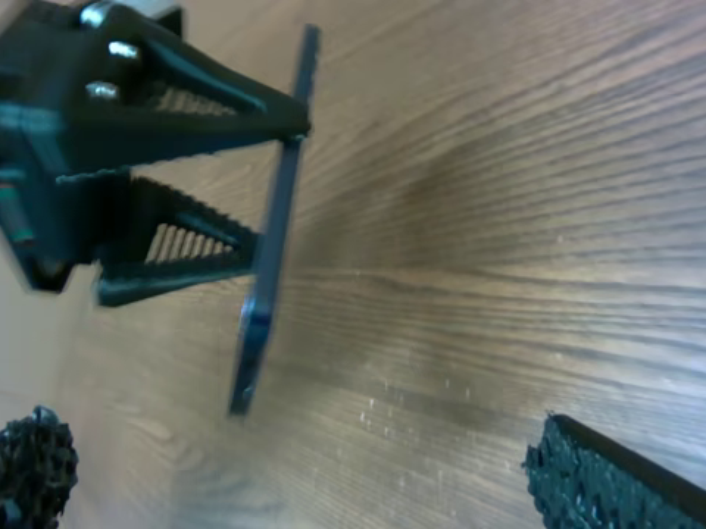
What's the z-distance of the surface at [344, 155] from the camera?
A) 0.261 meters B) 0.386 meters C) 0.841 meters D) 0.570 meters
B
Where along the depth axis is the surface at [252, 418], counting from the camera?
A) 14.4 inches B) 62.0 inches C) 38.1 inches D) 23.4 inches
A
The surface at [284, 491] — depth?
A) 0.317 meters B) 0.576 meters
A
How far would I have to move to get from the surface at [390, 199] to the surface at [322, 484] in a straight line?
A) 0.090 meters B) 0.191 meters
B
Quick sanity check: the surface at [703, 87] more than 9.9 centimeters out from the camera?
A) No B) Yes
B
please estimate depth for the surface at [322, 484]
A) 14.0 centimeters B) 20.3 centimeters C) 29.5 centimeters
C
